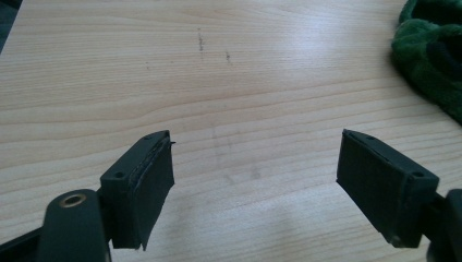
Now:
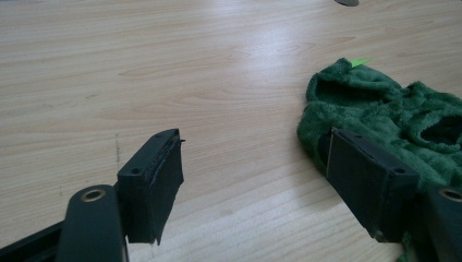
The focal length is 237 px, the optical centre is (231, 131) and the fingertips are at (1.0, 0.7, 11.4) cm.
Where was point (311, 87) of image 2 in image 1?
[407, 10]
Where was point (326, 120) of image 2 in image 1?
[434, 29]
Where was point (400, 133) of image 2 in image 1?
out of view
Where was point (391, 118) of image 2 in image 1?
out of view
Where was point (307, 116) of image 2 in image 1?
[406, 30]
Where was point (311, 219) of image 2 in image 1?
[403, 130]
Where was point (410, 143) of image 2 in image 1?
out of view
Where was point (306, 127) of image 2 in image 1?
[406, 38]
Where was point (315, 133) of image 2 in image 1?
[418, 42]
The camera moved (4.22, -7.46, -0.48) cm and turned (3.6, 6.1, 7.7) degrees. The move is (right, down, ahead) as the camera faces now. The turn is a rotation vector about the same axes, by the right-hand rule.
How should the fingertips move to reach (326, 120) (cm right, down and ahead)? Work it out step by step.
In image 1: (434, 29)
Lens distortion: small
With the camera's turn undone = (434, 29) rotated by (-3.6, -6.1, -7.7) degrees = (377, 31)
Shift in y = 31 − 120 = -89 px
Pixels from centre = 31 − 131 = -100 px
Depth = (focal length × move down − pixels from centre × move ahead) ÷ shift = (237 × (-7.46) − (-100) × (-0.48)) ÷ (-89) = (-1768.02 − 48) ÷ (-89) = -1816.02 ÷ (-89) = 20.4 cm
Right of the camera = (x − centre x) × depth ÷ focal length = (326 − 231) × 20.4 ÷ 237 = 8.2 cm
Down from the camera = (y − centre y) × depth ÷ focal length = (120 − 131) × 20.4 ÷ 237 = -0.9 cm
From the fingertips = (right, down, depth) − fingertips = (8.2, -0.9, 20.4) − (1.0, 0.7, 11.4) = (7.2, -1.6, 9.0) cm
Would the fingertips close on that exact spot? no
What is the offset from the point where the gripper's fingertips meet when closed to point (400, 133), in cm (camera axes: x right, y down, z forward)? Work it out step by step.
In image 1: out of view, so can't triangulate
Depth ≈ 22.3 cm
Right of the camera ≈ 16.1 cm
Down from the camera ≈ 0.2 cm
From the fingertips = (right, down, depth) − fingertips = (16.1, 0.2, 22.3) − (1.0, 0.7, 11.4) = (15.1, -0.5, 10.9) cm
Would the fingertips close on that exact spot? no
